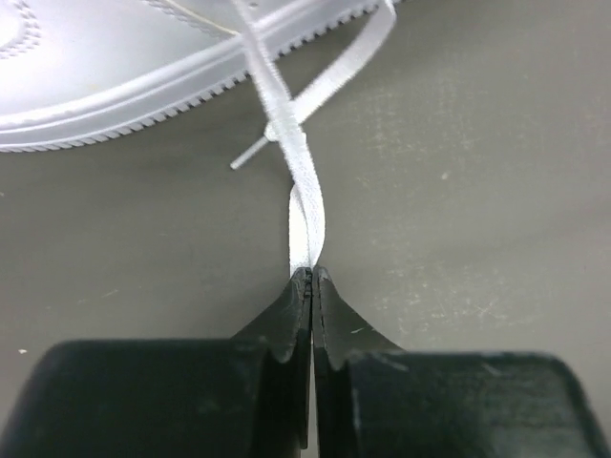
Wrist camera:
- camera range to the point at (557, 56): 13.9 centimetres
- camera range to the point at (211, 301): 15.6 centimetres
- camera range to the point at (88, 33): 9.5 centimetres
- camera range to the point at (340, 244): 15.1 centimetres
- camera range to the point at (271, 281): 15.4 centimetres
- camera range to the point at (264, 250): 15.2 centimetres
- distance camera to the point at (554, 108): 14.2 centimetres
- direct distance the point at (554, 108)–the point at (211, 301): 15.6 centimetres
